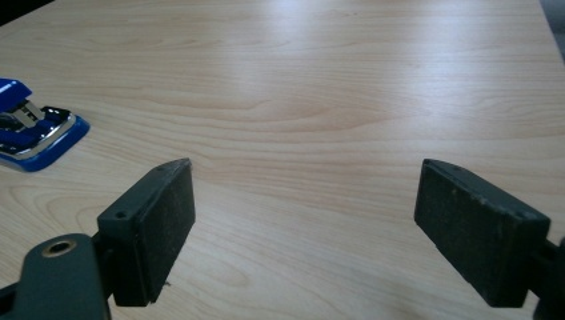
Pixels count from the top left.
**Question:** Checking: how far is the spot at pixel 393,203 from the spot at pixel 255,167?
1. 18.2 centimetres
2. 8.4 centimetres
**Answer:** 2

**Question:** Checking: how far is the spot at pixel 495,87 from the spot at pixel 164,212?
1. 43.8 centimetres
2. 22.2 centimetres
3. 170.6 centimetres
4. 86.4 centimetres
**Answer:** 2

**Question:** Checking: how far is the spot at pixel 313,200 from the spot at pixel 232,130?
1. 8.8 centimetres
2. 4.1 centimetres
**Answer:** 1

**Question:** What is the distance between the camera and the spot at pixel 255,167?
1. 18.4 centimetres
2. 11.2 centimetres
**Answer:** 1

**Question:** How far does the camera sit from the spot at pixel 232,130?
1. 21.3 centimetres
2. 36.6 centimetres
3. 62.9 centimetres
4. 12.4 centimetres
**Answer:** 1

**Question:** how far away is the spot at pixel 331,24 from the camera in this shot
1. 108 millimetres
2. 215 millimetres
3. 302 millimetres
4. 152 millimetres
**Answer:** 3

